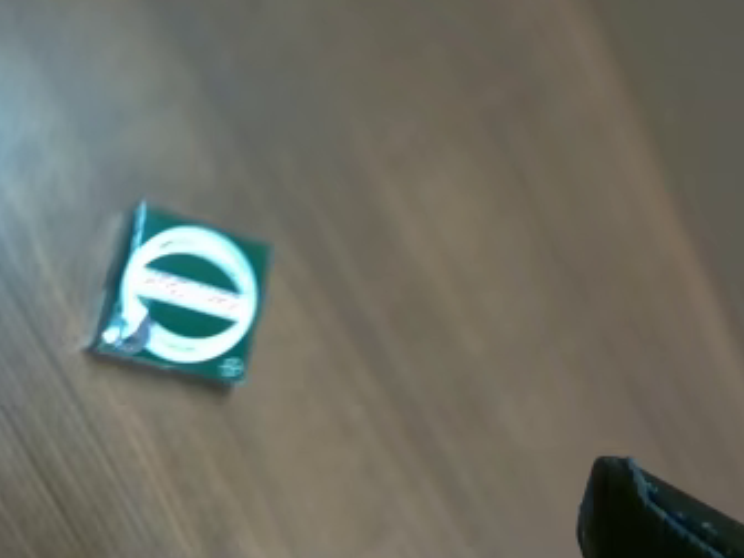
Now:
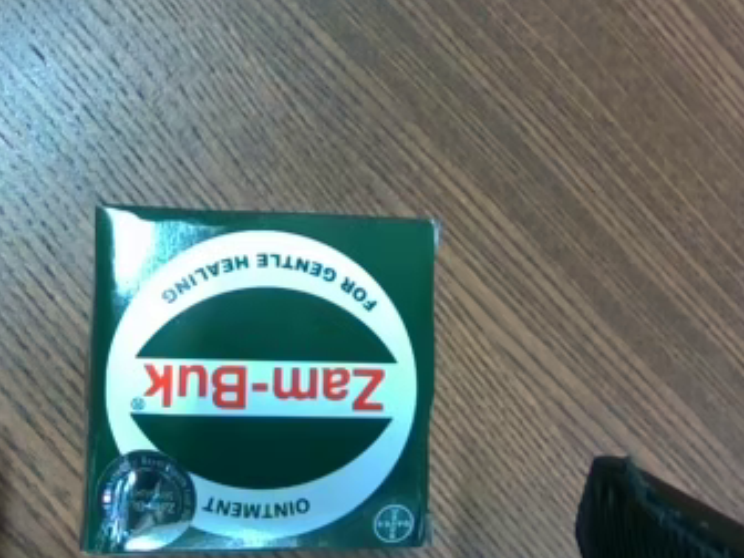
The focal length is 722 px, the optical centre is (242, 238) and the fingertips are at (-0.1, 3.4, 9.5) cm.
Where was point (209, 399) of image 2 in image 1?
[165, 294]
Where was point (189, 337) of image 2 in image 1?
[164, 265]
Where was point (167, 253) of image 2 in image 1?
[161, 229]
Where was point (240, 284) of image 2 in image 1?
[188, 250]
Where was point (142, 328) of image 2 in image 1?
[146, 257]
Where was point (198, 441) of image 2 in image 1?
[156, 310]
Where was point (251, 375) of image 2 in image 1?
[185, 287]
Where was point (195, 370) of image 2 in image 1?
[164, 279]
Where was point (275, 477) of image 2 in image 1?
[185, 332]
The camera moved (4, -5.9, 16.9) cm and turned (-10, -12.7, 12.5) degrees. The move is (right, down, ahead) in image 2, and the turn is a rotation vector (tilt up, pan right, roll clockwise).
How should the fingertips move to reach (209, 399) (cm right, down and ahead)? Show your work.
Match in image 1: (165, 294)
Lens distortion: small
Without the rotation = (165, 294) rotated by (10, 12.7, -12.5) degrees = (325, 166)
Disparity in y = 166 - 399 = -233 px
Pixels from centre = 166 - 238 = -72 px
Depth = (focal length · move down - pixels from centre · move ahead) / disparity = (722 · (-5.9) - (-72) · 16.9) / (-233) = (-4259.8 - (-1216.8)) / (-233) = -3043 / (-233) = 13.1 cm
Right of the camera = (x - centre x) · depth / focal length = (209 - 242) · 13.1 / 722 = -0.6 cm
Down from the camera = (y - centre y) · depth / focal length = (399 - 238) · 13.1 / 722 = 2.9 cm
Offset = (right, down, depth) - fingertips = (-0.6, 2.9, 13.1) - (-0.1, 3.4, 9.5) = (-0.5, -0.5, 3.6) cm
Between the fingers? no
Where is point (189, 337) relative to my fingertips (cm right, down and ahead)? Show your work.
Match in image 1: (164, 265)
Lens distortion: small
Without the rotation = (164, 265) rotated by (10, 12.7, -12.5) degrees = (318, 138)
Disparity in y = 138 - 337 = -199 px
Pixels from centre = 138 - 238 = -100 px
Depth = (focal length · move down - pixels from centre · move ahead) / disparity = (722 · (-5.9) - (-100) · 16.9) / (-199) = (-4259.8 - (-1690)) / (-199) = -2569.8 / (-199) = 12.9 cm
Right of the camera = (x - centre x) · depth / focal length = (189 - 242) · 12.9 / 722 = -0.9 cm
Down from the camera = (y - centre y) · depth / focal length = (337 - 238) · 12.9 / 722 = 1.8 cm
Offset = (right, down, depth) - fingertips = (-0.9, 1.8, 12.9) - (-0.1, 3.4, 9.5) = (-0.8, -1.6, 3.4) cm
Between the fingers? no
